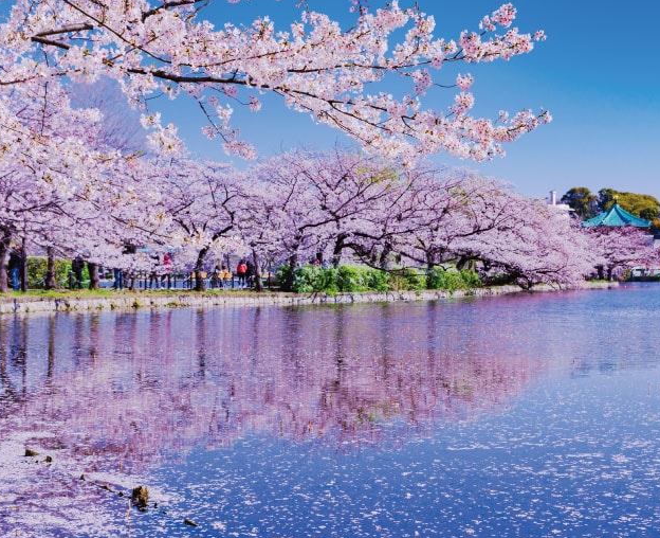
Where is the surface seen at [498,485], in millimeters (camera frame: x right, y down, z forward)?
(1041, 1335, 4867)

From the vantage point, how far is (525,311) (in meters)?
24.7

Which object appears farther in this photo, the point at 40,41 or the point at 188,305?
the point at 188,305

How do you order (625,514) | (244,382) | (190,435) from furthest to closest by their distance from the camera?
(244,382) → (190,435) → (625,514)

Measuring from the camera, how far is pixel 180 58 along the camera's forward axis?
6.72m

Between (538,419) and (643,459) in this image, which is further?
(538,419)

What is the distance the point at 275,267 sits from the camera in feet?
142

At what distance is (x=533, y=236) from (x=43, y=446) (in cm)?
4259

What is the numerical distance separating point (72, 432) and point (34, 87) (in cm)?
541

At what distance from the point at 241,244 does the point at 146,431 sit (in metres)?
3.66

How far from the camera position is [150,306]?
81.3 feet

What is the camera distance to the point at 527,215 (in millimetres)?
47367

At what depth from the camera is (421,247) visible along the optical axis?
41.9 m

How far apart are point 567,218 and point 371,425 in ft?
204

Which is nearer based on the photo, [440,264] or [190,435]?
[190,435]

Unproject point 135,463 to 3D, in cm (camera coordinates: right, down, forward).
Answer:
(-134, 134, 551)

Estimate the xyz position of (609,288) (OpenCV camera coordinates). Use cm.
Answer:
(2031, 142, 5736)

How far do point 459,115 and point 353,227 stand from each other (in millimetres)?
27459

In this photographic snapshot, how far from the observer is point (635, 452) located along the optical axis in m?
5.72

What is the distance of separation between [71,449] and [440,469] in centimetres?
272

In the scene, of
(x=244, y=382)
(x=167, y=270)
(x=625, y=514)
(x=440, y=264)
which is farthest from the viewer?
(x=440, y=264)

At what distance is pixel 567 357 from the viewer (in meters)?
12.0

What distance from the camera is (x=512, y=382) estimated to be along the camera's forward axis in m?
9.27
